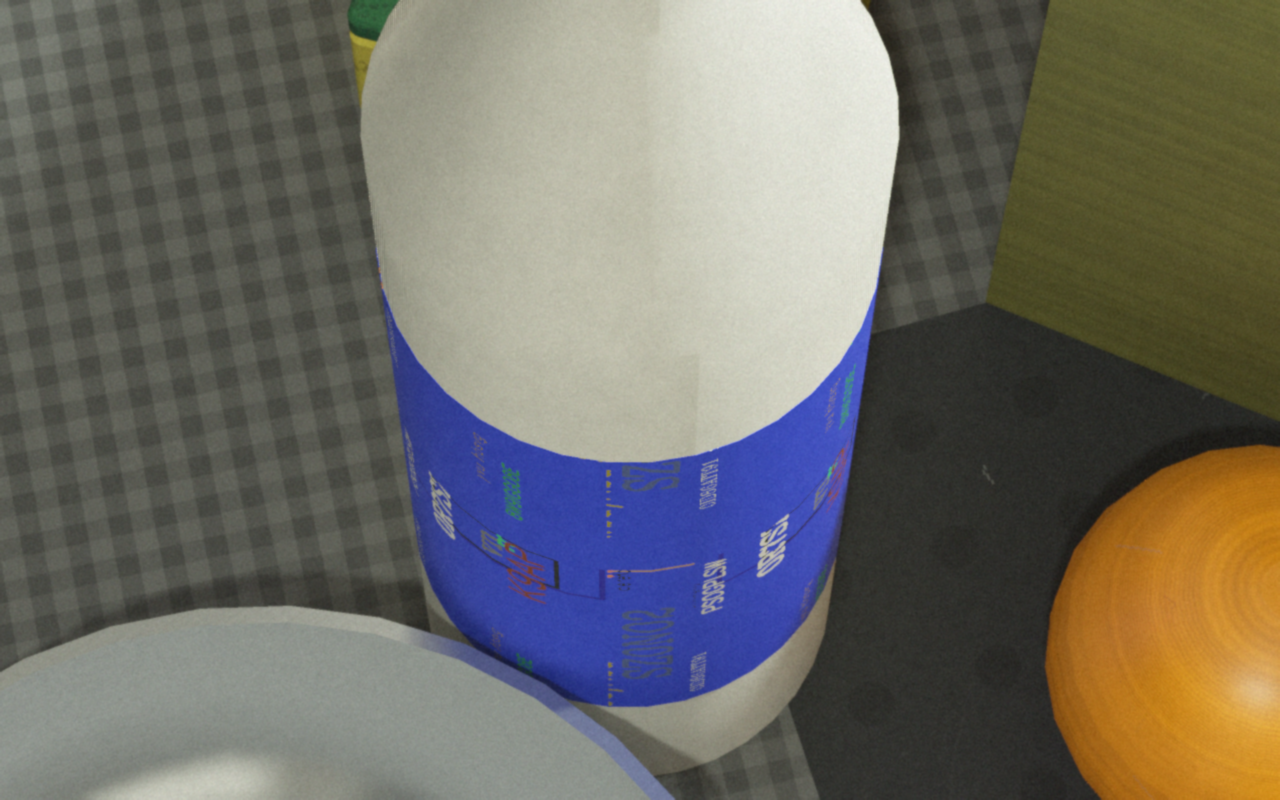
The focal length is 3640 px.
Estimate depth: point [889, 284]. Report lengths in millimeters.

approximately 709mm

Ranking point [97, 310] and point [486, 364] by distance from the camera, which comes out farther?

point [97, 310]

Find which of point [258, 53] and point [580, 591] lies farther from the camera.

point [258, 53]

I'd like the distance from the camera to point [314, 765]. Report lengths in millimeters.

approximately 645mm

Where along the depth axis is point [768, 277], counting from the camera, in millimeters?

approximately 495mm

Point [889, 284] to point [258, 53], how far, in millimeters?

approximately 135mm

